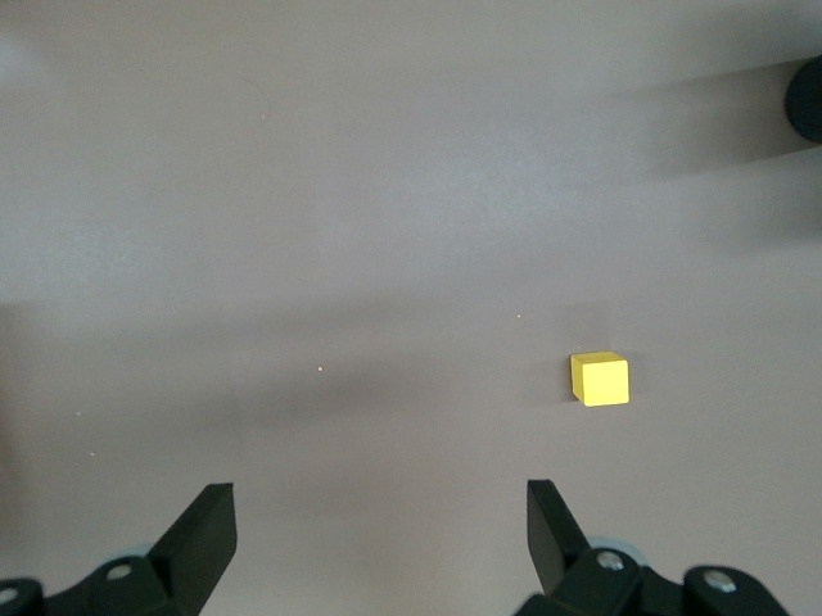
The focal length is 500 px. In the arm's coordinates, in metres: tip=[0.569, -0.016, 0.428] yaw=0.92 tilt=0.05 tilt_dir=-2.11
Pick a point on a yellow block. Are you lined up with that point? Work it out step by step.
Yellow block: pixel (597, 372)
Spot straight below the gripper: (419, 315)
Offset right in the picture ≈ 0.198 m
Offset up in the picture ≈ -0.059 m
Picture right, in the arm's axes = (cos(yaw), sin(yaw)) = (cos(0.92), sin(0.92)) = (0.606, 0.796)
Picture up, in the arm's axes = (-sin(yaw), cos(yaw)) = (-0.796, 0.606)
Move = offset right * picture right + offset up * picture up = 0.198 * (0.606, 0.796) + (-0.059) * (-0.796, 0.606) = (0.167, 0.122) m
New position = tip + move = (0.569, -0.016) + (0.167, 0.122) = (0.736, 0.106) m
Distance to move = sqrt(0.167^2 + 0.122^2) = 0.207 m
Lined up (within 0.02 m)? 0.207 >= 0.02, so no
